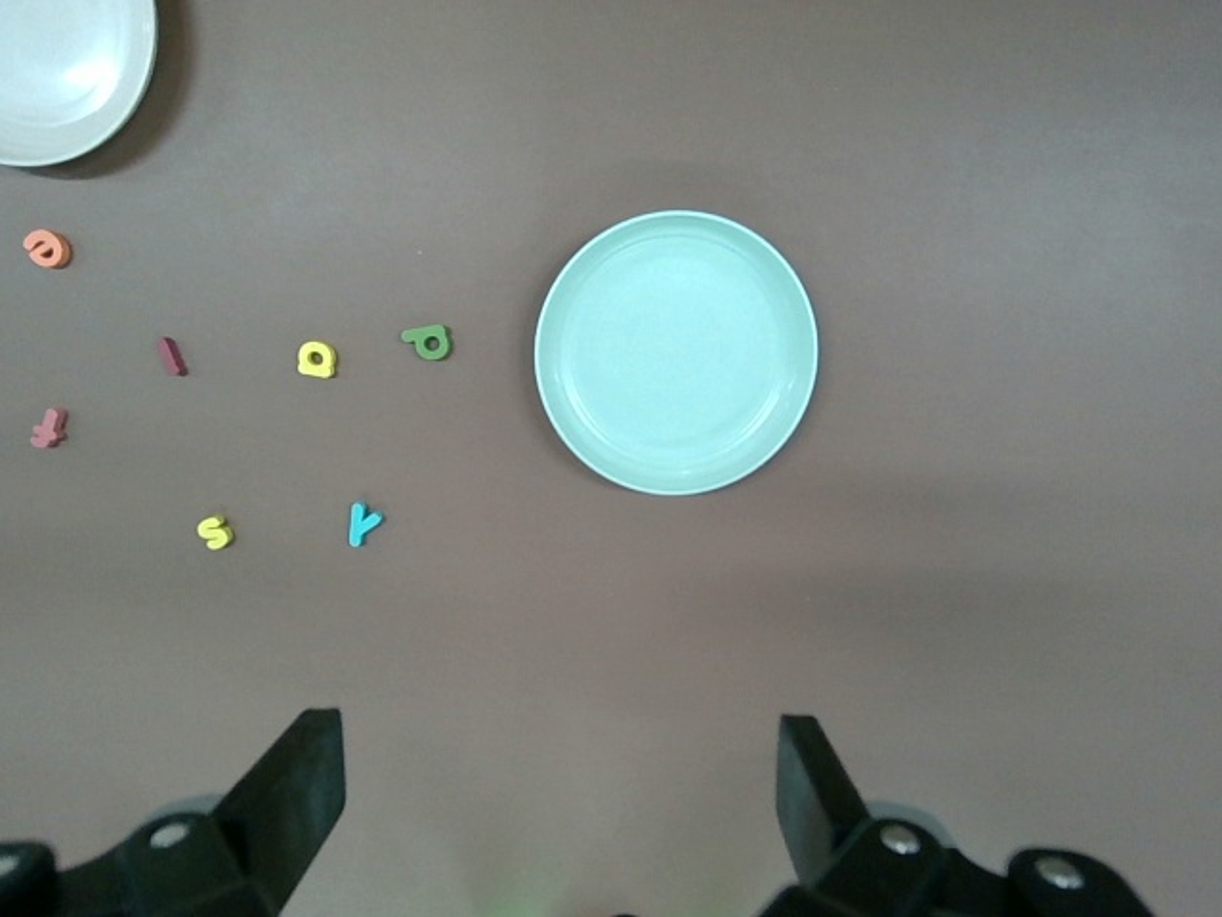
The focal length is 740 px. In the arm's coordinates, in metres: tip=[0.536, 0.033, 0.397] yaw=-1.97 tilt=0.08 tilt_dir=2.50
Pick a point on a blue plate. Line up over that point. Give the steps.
Blue plate: at (676, 339)
Going straight down, the gripper lands at: (606, 440)
Error right in the image ~ 0.053 m
Error up in the image ~ 0.073 m
Image right, in the arm's axes = (cos(yaw), sin(yaw)) = (cos(-1.97), sin(-1.97)) = (-0.389, -0.921)
Image up, in the arm's axes = (-sin(yaw), cos(yaw)) = (0.921, -0.389)
Move = error right * image right + error up * image up = 0.053 * (-0.389, -0.921) + 0.073 * (0.921, -0.389) = (0.047, -0.077) m
New position = tip + move = (0.536, 0.033) + (0.047, -0.077) = (0.583, -0.044) m
Length of the move = sqrt(0.047**2 + (-0.077)**2) = 0.090 m
Lined up to begin with (within 0.02 m)? 0.090 >= 0.02, so no
